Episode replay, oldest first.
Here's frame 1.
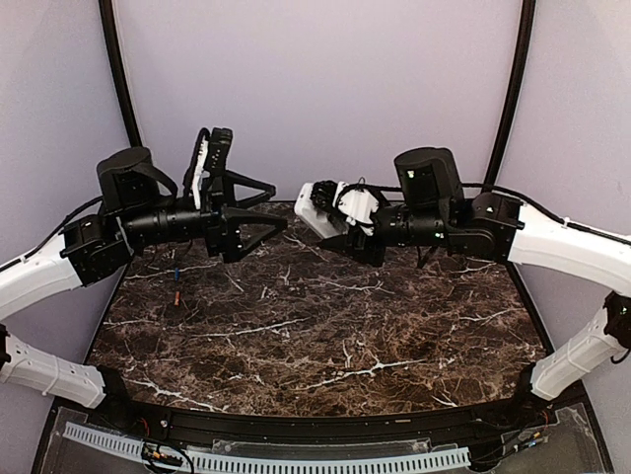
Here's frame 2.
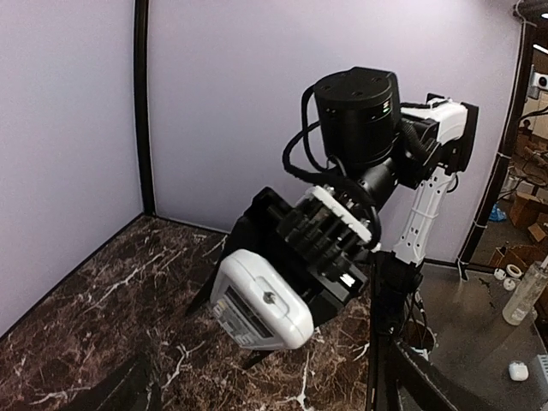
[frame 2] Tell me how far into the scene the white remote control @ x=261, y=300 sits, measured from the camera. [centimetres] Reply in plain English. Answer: The z-distance from the camera to the white remote control @ x=261, y=300 is 11.4 centimetres.
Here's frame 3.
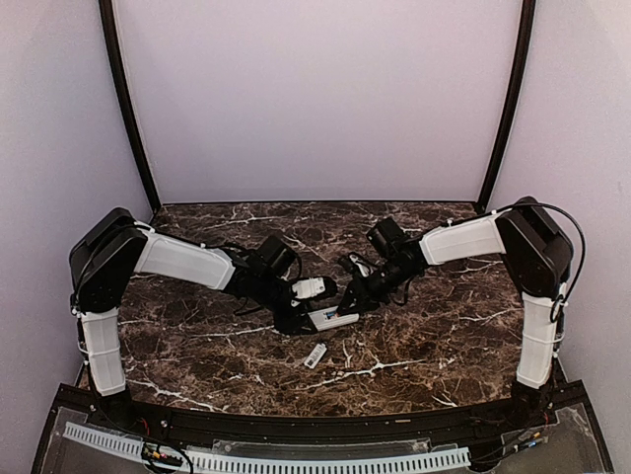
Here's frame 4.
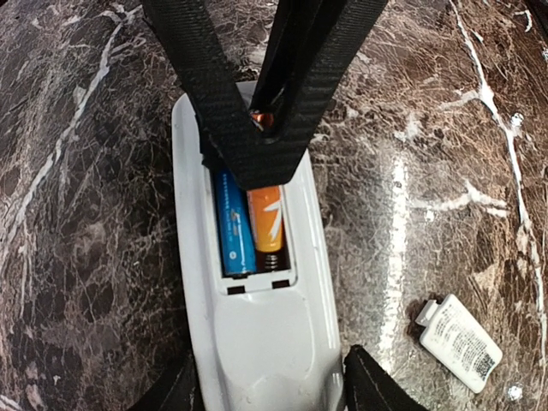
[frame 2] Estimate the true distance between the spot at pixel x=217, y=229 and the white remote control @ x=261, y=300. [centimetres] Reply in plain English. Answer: A straight line from the spot at pixel x=217, y=229 to the white remote control @ x=261, y=300 would be 81.4 centimetres long.
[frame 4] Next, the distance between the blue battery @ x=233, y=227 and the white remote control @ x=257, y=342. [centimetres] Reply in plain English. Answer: Measured in 3D, the distance from the blue battery @ x=233, y=227 to the white remote control @ x=257, y=342 is 3.6 centimetres.
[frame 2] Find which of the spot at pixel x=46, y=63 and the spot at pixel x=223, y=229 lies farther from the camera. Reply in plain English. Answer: Ranking the spot at pixel x=46, y=63 and the spot at pixel x=223, y=229 by depth, the farther comes out as the spot at pixel x=223, y=229.
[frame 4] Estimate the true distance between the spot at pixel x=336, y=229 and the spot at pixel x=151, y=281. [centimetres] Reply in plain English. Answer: Measured point to point, the spot at pixel x=336, y=229 and the spot at pixel x=151, y=281 are 7.5 centimetres apart.
